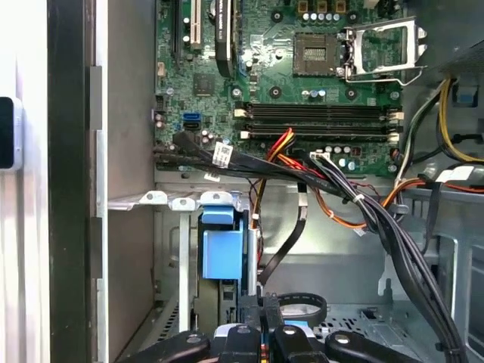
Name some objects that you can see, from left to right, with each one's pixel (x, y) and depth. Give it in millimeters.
black ring: [275, 91], 297 mm
black ring: [277, 17], 295 mm
green motherboard: [287, 55], 296 mm
black ring: [351, 94], 296 mm
metal CPU socket bracket: [352, 38], 290 mm
black ring: [352, 17], 293 mm
black cable bundle: [414, 274], 200 mm
yellow cable: [444, 97], 277 mm

